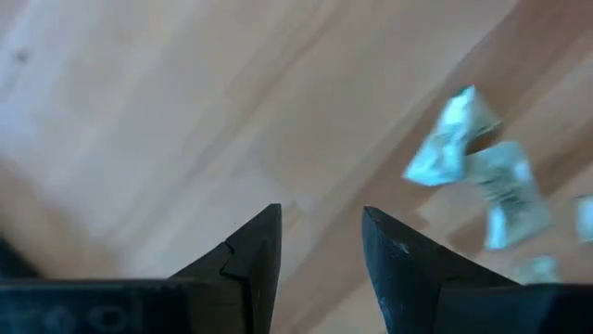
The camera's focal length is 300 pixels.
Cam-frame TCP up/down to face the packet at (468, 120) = Up
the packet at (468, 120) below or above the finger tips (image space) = Above
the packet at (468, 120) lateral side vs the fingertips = Right
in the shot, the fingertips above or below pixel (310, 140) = Below
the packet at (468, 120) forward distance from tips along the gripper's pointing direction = 0.062m
